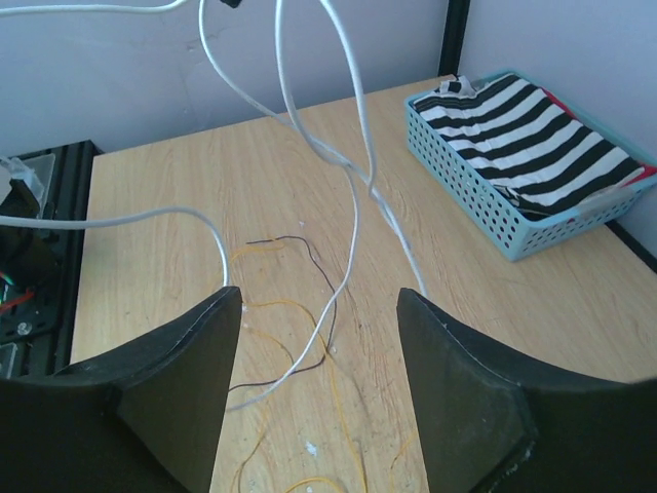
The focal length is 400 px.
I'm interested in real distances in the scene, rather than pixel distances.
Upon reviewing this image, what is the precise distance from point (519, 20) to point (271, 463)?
72.3cm

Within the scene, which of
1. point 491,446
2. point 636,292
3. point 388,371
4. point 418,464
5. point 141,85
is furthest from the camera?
point 141,85

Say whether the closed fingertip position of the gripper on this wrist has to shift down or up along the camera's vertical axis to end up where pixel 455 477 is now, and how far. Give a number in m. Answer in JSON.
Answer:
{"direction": "down", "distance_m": 0.031}

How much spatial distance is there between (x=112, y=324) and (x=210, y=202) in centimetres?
22.3

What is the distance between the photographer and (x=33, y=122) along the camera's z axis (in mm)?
707

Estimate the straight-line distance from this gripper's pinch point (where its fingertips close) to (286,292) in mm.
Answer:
362

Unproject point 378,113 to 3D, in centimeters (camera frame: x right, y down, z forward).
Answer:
(8.8, -24.9, 74.0)

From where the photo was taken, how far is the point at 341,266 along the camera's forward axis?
52.7 cm

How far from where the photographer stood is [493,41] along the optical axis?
0.72m

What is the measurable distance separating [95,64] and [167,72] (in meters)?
0.11

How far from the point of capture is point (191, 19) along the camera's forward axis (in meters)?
0.66

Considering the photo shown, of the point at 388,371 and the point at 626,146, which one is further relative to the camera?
the point at 626,146

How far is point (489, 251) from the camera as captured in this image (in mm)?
525

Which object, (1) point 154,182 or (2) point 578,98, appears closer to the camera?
(2) point 578,98

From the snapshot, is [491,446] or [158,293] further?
[158,293]

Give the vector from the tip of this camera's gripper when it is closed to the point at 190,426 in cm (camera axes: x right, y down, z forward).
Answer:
(-2.7, 2.4, -5.5)

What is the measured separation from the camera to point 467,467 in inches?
3.13

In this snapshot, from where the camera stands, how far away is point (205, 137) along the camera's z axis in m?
0.73

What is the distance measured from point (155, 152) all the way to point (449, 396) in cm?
73.8

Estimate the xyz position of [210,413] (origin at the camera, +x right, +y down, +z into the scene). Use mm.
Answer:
(-33, 45, 110)

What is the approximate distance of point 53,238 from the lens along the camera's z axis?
1.904 feet

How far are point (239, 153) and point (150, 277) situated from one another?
0.885ft

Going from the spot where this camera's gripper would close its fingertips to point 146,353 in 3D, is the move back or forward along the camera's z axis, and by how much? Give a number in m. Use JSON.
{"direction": "back", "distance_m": 0.067}

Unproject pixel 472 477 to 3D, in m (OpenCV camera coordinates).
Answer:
(0.028, 0.045, 0.078)

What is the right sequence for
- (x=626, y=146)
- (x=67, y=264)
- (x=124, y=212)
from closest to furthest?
(x=626, y=146) < (x=67, y=264) < (x=124, y=212)

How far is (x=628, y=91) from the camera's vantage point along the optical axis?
500 mm

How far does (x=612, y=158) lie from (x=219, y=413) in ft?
1.83
